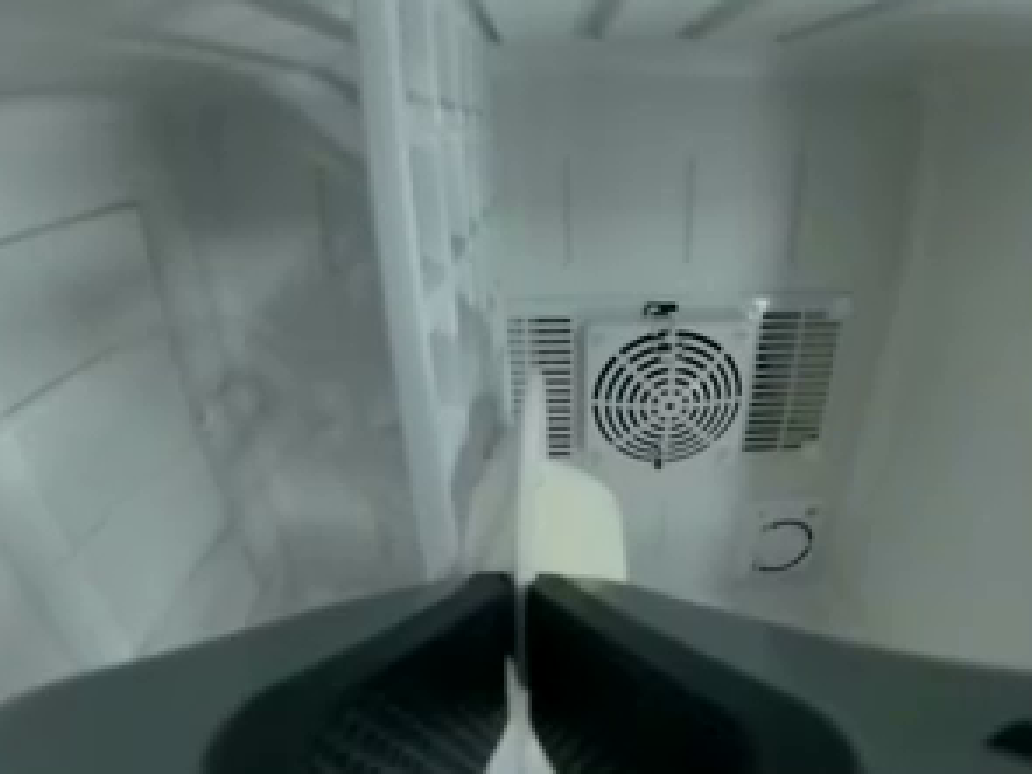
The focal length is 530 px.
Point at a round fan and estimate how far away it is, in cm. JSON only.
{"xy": [669, 390], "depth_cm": 26.8}
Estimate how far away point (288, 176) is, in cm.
24.5
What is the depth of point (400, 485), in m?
0.31
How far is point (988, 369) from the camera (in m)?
0.19
